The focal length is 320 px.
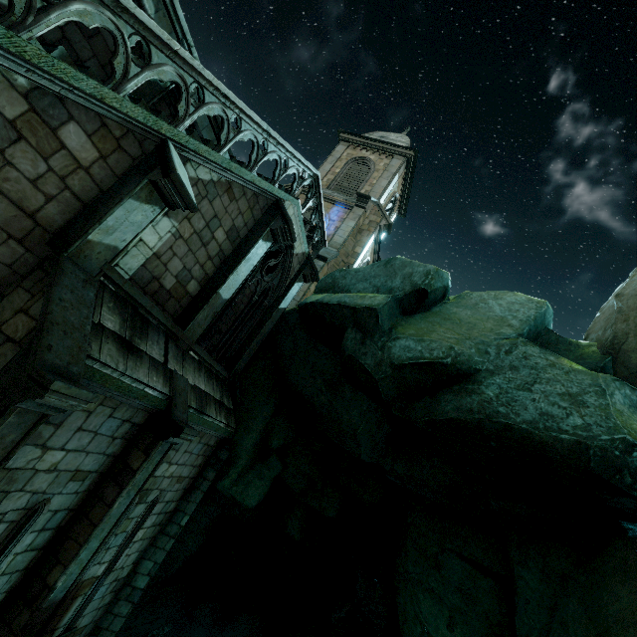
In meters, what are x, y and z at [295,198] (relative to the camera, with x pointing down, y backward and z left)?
(-3.73, -9.91, 0.73)

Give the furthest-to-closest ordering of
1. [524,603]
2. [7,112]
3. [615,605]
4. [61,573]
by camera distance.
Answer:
[524,603] > [61,573] > [615,605] > [7,112]

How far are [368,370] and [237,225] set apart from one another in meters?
4.86

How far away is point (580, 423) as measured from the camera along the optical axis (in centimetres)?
509

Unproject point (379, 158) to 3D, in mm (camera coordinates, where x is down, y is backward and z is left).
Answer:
(-10682, -21297, -4093)

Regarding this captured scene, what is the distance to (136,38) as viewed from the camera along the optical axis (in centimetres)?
443

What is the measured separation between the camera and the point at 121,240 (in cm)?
505

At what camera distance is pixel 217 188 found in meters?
6.96

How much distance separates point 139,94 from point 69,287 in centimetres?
517

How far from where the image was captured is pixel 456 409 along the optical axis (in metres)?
6.51

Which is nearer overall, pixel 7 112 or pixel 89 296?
pixel 7 112

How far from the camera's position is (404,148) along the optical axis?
21016mm

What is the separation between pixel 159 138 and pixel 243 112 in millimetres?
2046

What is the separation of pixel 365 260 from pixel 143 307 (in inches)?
592

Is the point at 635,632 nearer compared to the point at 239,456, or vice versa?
the point at 635,632

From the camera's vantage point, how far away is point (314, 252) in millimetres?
12805

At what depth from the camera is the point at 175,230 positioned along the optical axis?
6.43 metres

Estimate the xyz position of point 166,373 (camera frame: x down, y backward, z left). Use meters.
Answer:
(1.13, -6.50, 3.10)

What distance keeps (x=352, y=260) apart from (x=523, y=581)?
14.1m

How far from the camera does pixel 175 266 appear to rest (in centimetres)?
682

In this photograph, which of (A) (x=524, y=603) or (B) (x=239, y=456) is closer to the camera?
(A) (x=524, y=603)

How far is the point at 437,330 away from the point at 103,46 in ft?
29.6

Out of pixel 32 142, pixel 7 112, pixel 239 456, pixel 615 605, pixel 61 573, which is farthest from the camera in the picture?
pixel 239 456
